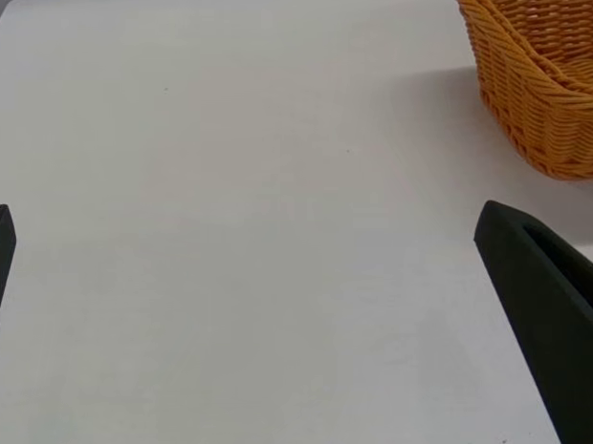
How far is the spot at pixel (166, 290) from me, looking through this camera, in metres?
It's roughly 0.365 m from the lens.
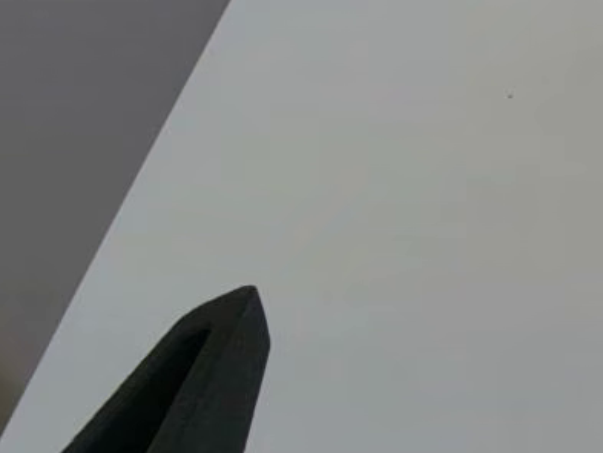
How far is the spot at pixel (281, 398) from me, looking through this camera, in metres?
It's roughly 0.402 m from the lens.
